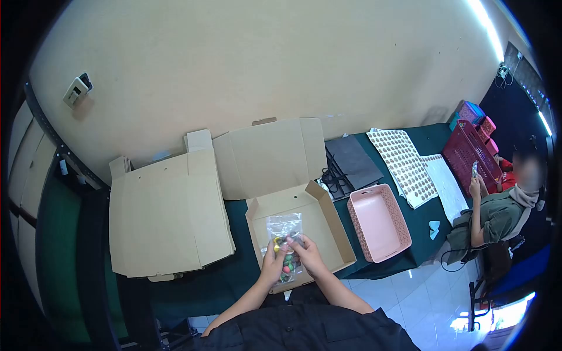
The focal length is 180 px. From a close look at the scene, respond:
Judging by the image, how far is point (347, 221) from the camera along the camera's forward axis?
74.1cm

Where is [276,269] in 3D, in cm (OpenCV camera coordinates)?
(-1.8, 22.7, 40.6)

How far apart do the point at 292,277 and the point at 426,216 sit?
74.9cm

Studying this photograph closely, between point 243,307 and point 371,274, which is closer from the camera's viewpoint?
point 243,307

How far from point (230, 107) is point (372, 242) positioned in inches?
31.31

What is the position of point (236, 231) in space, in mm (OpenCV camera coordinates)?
(-190, 213, 681)

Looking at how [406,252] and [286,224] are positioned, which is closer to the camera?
[286,224]

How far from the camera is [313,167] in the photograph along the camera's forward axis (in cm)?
81.1

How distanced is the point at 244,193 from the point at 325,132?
18.23 inches

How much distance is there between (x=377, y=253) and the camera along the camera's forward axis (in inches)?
23.87

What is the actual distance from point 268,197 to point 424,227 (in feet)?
2.62

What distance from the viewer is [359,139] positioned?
3.119 feet

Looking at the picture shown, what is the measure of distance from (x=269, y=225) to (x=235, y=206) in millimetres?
327

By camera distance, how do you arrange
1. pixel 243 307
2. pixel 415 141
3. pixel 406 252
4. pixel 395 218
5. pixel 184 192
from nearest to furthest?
pixel 243 307 < pixel 184 192 < pixel 406 252 < pixel 395 218 < pixel 415 141

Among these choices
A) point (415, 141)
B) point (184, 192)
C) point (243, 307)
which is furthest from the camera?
point (415, 141)

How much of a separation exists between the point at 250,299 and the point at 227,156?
0.54 meters

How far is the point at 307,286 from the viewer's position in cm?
48.5

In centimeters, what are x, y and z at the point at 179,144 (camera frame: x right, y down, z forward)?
(-43.3, -14.0, 64.6)

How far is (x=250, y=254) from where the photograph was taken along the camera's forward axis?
0.63m

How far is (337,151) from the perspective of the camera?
2.818 ft

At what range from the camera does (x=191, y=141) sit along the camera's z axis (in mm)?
595

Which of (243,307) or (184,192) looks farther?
(184,192)

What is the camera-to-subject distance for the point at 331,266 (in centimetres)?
62.2
